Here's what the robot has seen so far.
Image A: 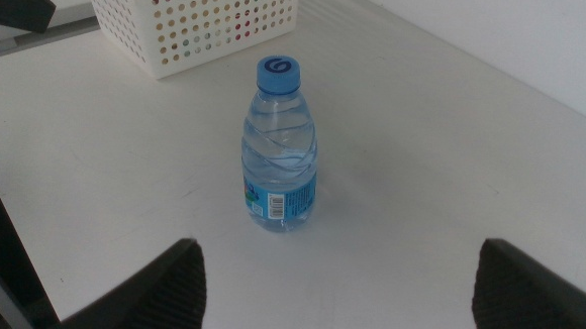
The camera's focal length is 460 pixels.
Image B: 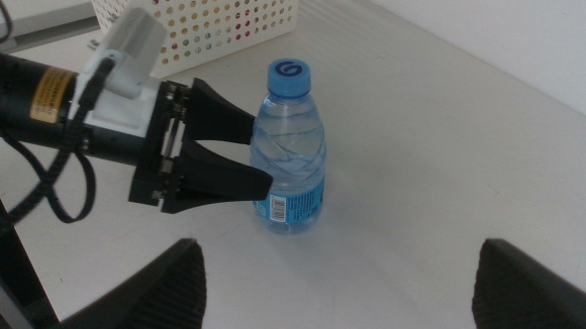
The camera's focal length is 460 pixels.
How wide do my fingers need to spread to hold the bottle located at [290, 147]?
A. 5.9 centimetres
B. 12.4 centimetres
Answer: A
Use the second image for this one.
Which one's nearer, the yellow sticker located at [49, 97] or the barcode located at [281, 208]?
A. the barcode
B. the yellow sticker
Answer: B
